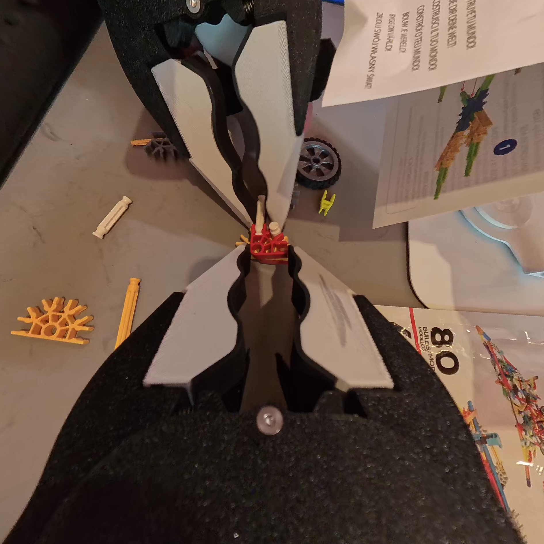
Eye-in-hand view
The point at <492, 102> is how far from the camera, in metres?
~0.105 metres
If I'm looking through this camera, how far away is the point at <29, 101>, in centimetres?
~16.0 centimetres
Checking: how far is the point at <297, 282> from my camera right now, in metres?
~0.103 metres
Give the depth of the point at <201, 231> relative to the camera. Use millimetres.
~167 millimetres
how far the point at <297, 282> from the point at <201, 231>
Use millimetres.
~95 millimetres
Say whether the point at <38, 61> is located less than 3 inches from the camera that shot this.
no
